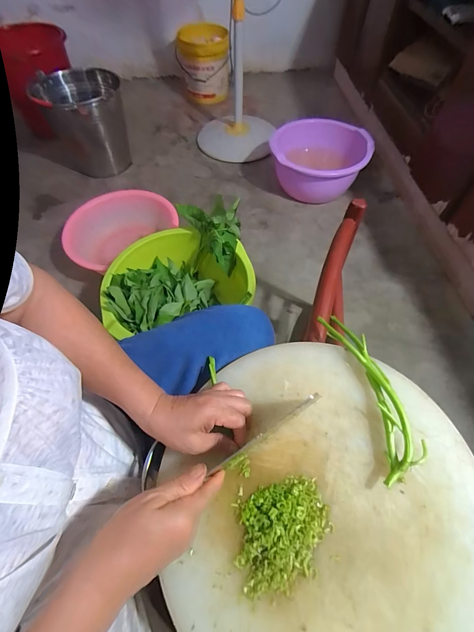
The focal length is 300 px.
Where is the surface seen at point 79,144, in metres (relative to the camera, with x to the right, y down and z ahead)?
(-0.677, -0.737, 1.286)

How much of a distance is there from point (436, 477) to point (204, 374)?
30.5cm

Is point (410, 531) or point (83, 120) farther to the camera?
point (83, 120)

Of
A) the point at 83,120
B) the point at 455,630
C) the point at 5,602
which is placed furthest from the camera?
the point at 83,120

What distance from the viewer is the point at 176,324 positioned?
472 mm

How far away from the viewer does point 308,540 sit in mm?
315

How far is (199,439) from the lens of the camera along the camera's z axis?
0.340 metres

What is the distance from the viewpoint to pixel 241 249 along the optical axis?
84.7 centimetres

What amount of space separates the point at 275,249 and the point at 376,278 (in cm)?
36.4

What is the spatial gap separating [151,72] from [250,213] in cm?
118.2

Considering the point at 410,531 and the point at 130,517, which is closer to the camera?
the point at 130,517

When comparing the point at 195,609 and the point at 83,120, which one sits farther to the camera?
the point at 83,120

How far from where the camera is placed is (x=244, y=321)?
450 mm

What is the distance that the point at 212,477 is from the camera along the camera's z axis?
31.4 cm

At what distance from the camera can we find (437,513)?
0.328 meters

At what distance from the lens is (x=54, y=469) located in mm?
272

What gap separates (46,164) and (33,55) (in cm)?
38.0

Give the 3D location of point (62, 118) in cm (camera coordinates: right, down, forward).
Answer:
(-69.8, -79.3, 119.7)

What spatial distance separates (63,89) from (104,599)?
1540 millimetres

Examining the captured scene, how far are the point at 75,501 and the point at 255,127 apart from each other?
160.7cm

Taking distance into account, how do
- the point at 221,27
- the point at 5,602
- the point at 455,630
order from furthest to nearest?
1. the point at 221,27
2. the point at 455,630
3. the point at 5,602

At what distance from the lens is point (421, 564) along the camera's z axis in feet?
1.010

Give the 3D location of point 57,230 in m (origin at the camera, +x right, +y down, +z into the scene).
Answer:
(-0.710, -0.338, 1.184)
